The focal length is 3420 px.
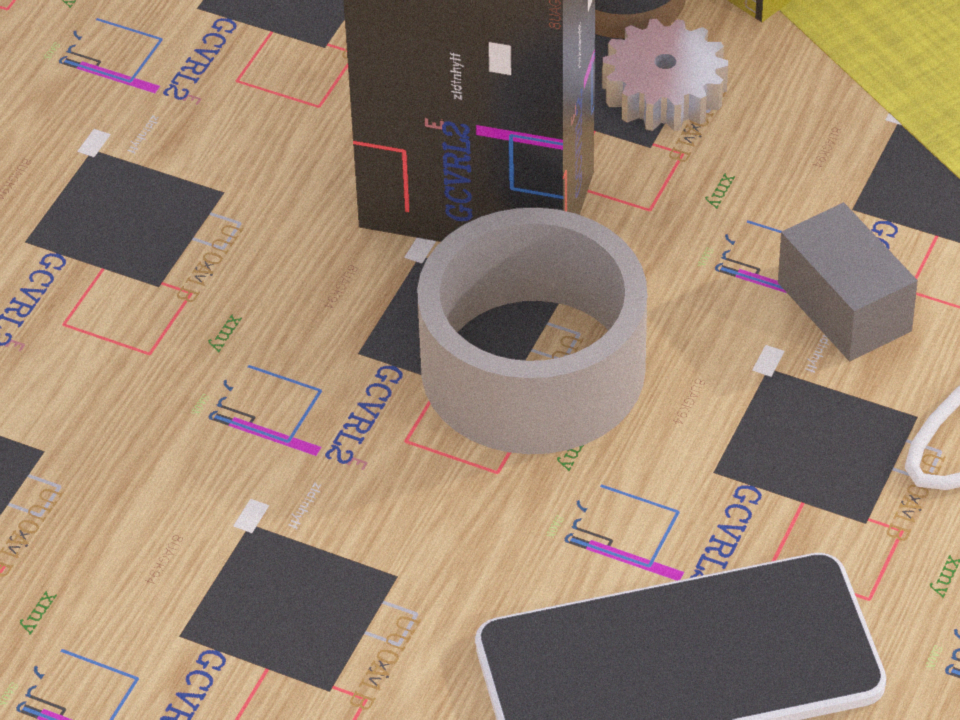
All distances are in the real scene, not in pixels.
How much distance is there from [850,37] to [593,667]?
0.379 metres

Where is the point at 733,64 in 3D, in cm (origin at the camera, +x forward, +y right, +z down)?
(155.5, 11.5, -13.4)

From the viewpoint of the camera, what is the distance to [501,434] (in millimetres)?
1400

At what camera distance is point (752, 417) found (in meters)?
1.417

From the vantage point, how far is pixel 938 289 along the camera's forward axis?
1462 millimetres

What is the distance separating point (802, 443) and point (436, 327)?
0.159 metres

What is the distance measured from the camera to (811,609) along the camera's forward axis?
4.401 feet

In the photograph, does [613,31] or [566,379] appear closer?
[566,379]

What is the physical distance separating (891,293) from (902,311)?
17 millimetres

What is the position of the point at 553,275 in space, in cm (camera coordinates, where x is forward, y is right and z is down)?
(144.9, 3.1, -3.6)

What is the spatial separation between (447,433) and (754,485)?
12.9 cm

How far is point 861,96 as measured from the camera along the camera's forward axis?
154.0cm

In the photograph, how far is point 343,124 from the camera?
153.4 cm

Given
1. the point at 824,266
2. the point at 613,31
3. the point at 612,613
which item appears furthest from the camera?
the point at 613,31

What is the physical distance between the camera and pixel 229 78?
5.103 feet

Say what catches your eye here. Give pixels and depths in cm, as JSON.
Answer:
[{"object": "gear", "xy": [665, 74], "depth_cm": 152.8}]

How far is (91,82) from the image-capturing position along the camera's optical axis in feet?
5.103

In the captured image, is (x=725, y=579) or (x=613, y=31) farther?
(x=613, y=31)
